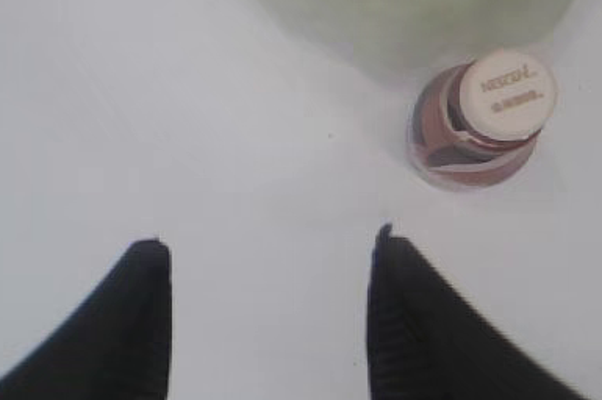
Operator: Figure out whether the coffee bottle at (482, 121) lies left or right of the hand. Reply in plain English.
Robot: Confirmed: right.
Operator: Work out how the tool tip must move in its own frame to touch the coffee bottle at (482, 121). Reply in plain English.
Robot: Shift 0.078 m to the right, 0.035 m down and 0.151 m forward.
